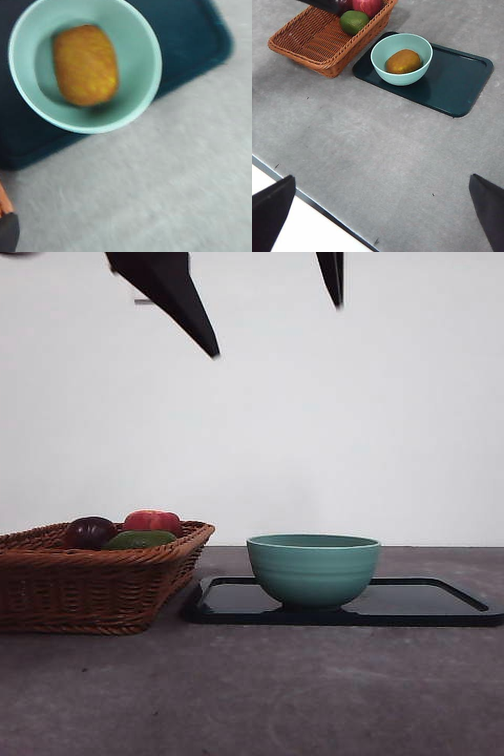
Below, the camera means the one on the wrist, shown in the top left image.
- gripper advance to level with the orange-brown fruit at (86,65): 19.6 cm.
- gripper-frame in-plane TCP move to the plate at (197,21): 5.1 cm right and 5.6 cm up.
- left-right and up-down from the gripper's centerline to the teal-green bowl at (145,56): 0.4 cm left and 3.0 cm up.
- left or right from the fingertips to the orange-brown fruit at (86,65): Left.
